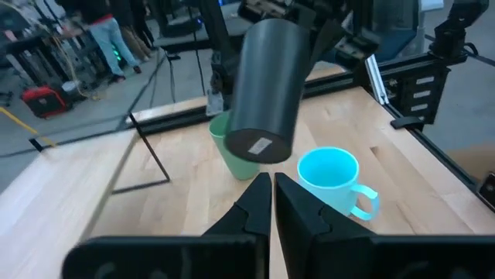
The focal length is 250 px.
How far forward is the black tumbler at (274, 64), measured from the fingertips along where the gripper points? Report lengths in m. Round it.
0.13 metres.

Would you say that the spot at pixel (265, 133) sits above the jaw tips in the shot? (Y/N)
Y.

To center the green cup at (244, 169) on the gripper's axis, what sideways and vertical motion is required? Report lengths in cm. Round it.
Shift 2 centimetres left and 16 centimetres down.

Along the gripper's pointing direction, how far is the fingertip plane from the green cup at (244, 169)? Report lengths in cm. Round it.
Approx. 34 centimetres.

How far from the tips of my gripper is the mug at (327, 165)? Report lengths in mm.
It measures 314 millimetres.

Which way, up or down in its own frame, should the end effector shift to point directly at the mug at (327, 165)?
Move the gripper down.

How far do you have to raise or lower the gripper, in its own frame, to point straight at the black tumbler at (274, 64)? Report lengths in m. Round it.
Go 0.04 metres up.

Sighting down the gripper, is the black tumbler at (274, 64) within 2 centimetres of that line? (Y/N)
N

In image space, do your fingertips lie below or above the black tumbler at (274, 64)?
In the frame, the fingertips are below the black tumbler at (274, 64).

